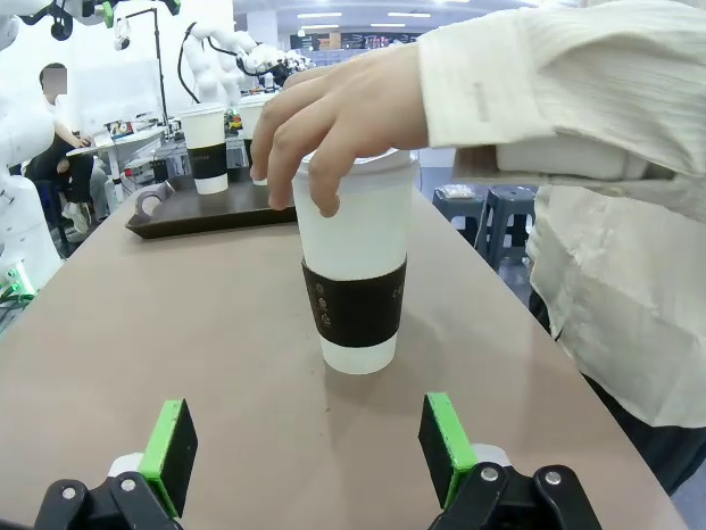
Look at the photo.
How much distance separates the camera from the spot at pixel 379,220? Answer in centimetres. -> 25.3
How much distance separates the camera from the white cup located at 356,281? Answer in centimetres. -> 27.0
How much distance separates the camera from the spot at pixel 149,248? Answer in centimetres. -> 55.4
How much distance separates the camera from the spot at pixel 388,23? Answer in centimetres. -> 537.4
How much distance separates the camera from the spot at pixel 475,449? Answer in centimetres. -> 10.0
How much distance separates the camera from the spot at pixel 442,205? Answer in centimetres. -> 212.6
